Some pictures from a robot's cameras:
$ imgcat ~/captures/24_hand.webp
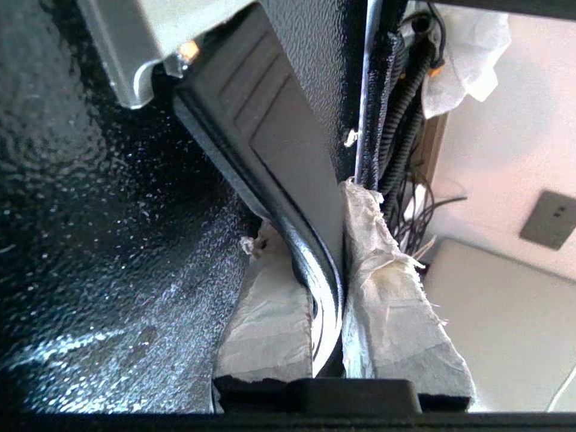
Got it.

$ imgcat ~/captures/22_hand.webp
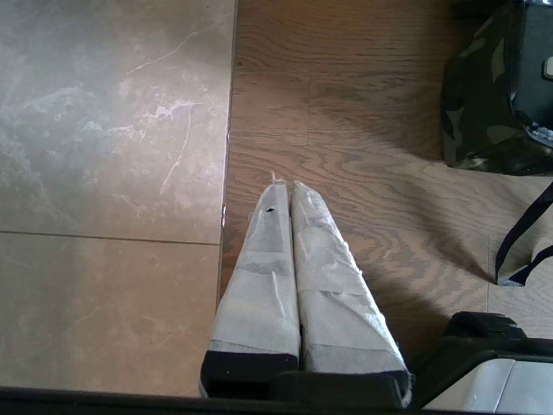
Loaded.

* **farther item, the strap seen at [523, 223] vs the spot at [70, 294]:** the strap seen at [523, 223]
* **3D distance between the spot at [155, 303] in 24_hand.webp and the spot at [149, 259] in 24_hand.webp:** 0.6 inches
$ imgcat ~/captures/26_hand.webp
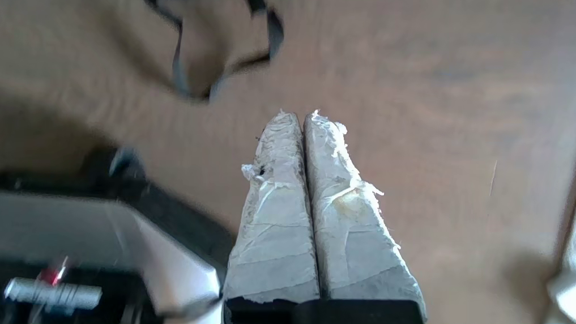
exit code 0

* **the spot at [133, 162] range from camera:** 25.3 inches
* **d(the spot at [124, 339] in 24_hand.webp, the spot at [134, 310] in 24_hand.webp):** 0.3 inches
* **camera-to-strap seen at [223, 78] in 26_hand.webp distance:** 24.8 inches
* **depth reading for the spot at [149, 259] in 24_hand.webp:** 3.9 inches
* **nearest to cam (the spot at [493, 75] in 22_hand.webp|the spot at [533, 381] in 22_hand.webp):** the spot at [533, 381] in 22_hand.webp
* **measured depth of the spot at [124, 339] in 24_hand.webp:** 3.9 inches
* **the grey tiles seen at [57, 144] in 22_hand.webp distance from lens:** 22.7 inches
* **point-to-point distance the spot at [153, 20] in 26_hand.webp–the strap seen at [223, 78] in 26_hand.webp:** 6.1 inches
